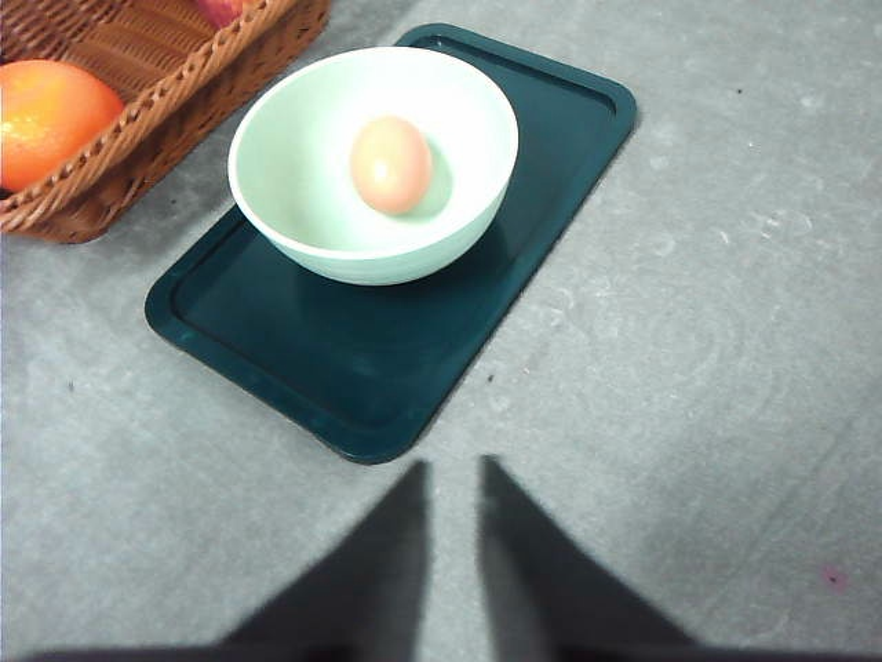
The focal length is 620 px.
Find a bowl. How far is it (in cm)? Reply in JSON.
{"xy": [292, 186], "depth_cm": 31.6}
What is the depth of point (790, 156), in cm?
34.9
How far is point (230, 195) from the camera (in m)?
0.364
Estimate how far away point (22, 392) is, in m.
0.309
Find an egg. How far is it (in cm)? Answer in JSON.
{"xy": [390, 159], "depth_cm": 30.9}
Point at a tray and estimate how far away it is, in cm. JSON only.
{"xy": [360, 364], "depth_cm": 29.9}
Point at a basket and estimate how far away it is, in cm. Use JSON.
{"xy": [182, 75], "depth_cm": 32.3}
